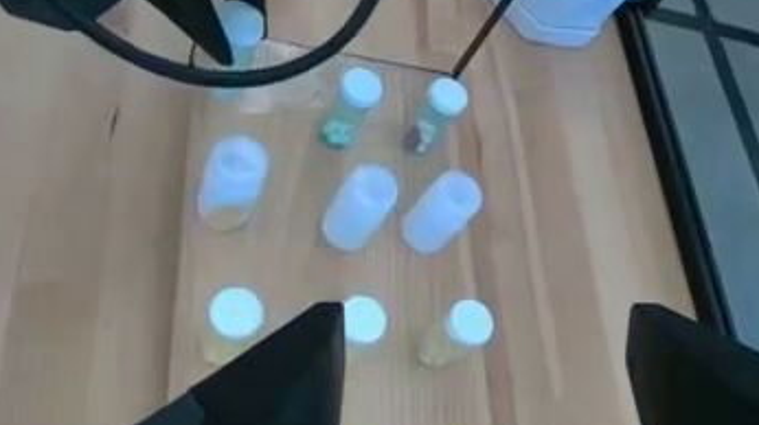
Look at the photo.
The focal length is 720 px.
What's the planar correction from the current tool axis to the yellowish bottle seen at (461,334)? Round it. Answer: Go 0.02 meters to the right and 0.15 meters down.
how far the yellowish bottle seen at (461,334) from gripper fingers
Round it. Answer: That's about 0.30 meters.
